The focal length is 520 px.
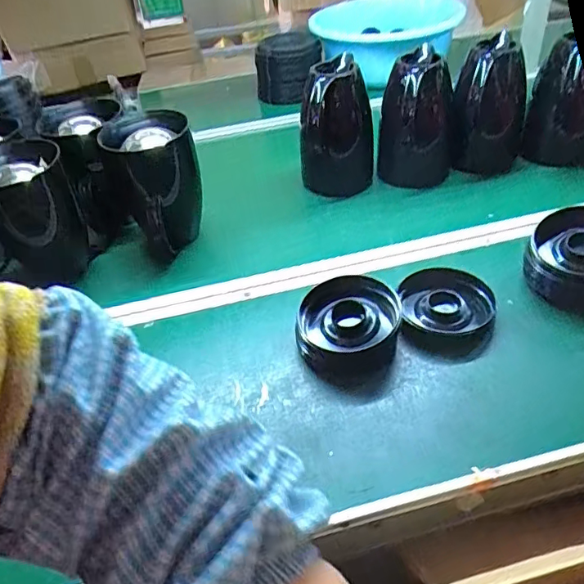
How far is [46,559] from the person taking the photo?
21.9cm

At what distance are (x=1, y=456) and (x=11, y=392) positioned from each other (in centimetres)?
2.7

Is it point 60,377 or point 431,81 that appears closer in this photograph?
point 60,377

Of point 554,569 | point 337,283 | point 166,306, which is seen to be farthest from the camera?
point 166,306

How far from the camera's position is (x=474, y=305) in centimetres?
64.6

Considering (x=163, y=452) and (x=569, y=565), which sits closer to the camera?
(x=163, y=452)

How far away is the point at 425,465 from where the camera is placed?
1.693 feet

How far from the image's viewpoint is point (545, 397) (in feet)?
1.897

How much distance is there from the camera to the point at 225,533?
218 millimetres

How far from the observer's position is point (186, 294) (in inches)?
29.10

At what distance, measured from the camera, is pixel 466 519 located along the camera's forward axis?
2.040 feet

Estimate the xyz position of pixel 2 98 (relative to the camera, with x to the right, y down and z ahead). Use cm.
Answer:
(-56.8, -37.9, 101.2)

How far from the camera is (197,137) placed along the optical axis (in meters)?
1.137

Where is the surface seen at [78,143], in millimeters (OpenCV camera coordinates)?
(-297, -207, 720)

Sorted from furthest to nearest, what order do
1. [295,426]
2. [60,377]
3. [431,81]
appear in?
[431,81] → [295,426] → [60,377]

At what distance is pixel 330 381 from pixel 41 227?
48.0 cm

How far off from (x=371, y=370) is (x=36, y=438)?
43.5 centimetres

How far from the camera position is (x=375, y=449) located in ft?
1.759

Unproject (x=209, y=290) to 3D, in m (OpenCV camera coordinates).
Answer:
(-0.118, -0.002, 0.741)

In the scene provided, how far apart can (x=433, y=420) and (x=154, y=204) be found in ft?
1.583

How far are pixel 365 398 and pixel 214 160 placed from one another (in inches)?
27.15

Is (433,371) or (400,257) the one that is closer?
(433,371)

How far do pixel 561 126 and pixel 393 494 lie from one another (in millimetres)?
755
